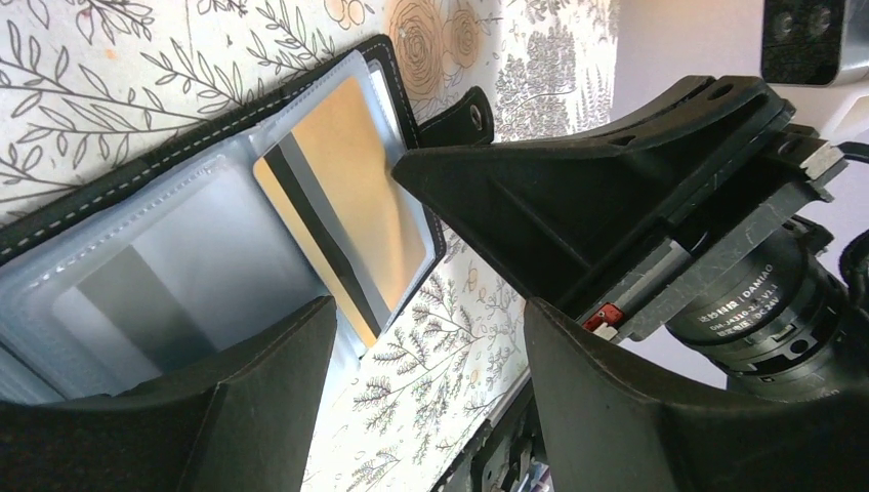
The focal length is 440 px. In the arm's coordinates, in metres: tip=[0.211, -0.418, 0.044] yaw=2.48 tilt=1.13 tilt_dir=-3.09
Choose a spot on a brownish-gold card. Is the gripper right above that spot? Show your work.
Brownish-gold card: pixel (333, 192)
Where the gripper would land: (362, 290)
Offset right in the picture: about -0.012 m
Offset up in the picture: about 0.037 m
Picture right, in the arm's axes = (cos(yaw), sin(yaw)) = (cos(2.48), sin(2.48)) = (-0.789, 0.614)
Picture up, in the arm's axes = (-sin(yaw), cos(yaw)) = (-0.614, -0.789)
Move = offset right * picture right + offset up * picture up = -0.012 * (-0.789, 0.614) + 0.037 * (-0.614, -0.789) = (-0.013, -0.037) m
New position = tip + move = (0.211, -0.418) + (-0.013, -0.037) = (0.198, -0.455) m
Distance to move = sqrt((-0.013)^2 + (-0.037)^2) = 0.039 m
Lined up (within 0.02 m)? 0.039 >= 0.02, so no
